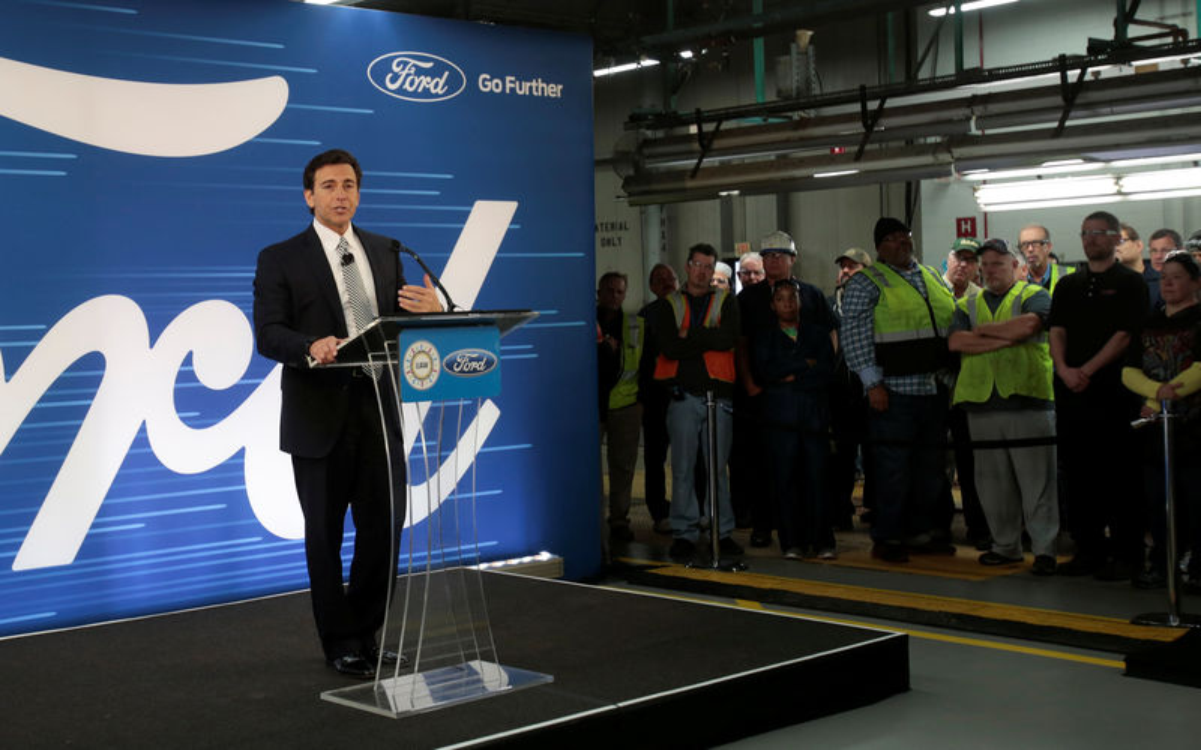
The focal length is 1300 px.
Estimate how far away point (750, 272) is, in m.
7.883
